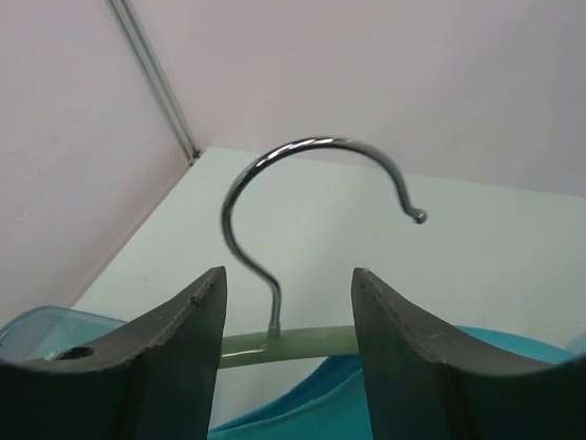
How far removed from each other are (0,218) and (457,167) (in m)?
0.795

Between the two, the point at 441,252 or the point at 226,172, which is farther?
the point at 226,172

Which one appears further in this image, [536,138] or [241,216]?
[241,216]

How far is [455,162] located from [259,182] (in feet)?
1.275

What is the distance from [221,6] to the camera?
72.5 cm

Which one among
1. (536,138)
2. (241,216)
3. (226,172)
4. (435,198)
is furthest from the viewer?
(226,172)

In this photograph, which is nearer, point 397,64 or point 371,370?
point 371,370

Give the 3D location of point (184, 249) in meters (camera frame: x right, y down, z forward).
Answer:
(-0.209, 0.056, 0.796)

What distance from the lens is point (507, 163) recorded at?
693mm

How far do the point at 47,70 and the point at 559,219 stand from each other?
889 millimetres

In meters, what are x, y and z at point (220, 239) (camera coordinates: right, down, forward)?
(-0.139, 0.038, 0.793)

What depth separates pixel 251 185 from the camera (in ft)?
2.892

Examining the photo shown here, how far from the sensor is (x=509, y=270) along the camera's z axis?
61.1 centimetres

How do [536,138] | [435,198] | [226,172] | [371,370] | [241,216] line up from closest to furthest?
[371,370], [536,138], [435,198], [241,216], [226,172]

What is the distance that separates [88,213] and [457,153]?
718 millimetres

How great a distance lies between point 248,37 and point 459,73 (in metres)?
0.366

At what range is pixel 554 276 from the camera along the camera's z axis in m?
0.587

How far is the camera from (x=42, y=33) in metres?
0.701

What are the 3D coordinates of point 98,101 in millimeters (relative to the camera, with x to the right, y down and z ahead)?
(-383, -233, 815)

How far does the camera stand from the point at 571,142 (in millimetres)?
621

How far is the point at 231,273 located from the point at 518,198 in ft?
1.656

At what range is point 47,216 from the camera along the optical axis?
764 mm

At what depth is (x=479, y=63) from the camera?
600 mm
